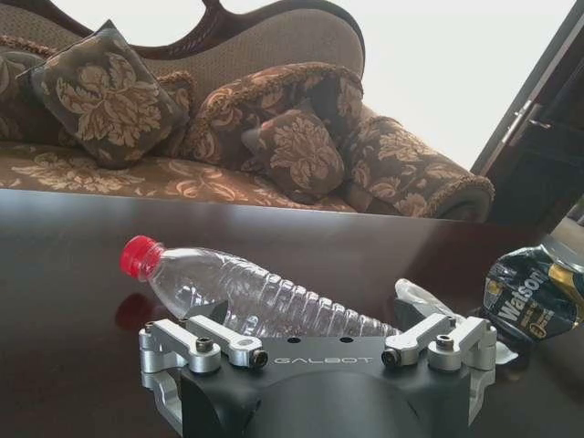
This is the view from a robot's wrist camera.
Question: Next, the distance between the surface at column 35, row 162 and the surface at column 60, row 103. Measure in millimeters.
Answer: The distance is about 185 millimeters.

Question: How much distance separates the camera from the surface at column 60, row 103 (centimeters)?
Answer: That's 102.6 centimeters.

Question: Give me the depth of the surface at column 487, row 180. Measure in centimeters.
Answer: 123.7 centimeters, roughly.

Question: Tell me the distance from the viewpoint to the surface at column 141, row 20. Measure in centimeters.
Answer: 134.1 centimeters, roughly.

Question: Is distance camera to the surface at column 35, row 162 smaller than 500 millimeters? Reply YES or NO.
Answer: NO

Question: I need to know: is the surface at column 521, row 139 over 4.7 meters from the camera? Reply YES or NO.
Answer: NO

